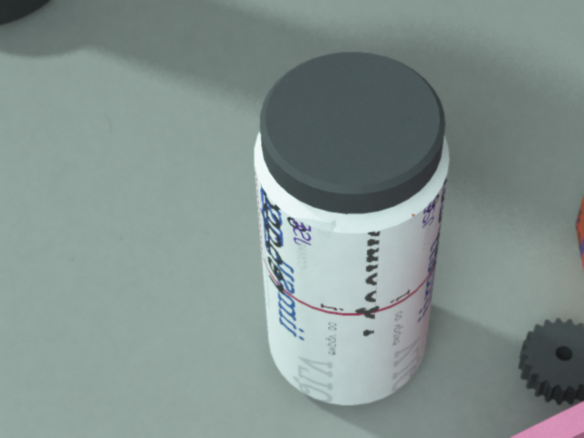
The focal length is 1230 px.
Ignore everything else; how wide is the jar located at (349,223)? Answer in cm. Roughly is fine. Say it as you would aloud. -> Six centimetres
Of the gear located at (555,360) and the jar located at (349,223), which is a longer way from the camera? -> The gear
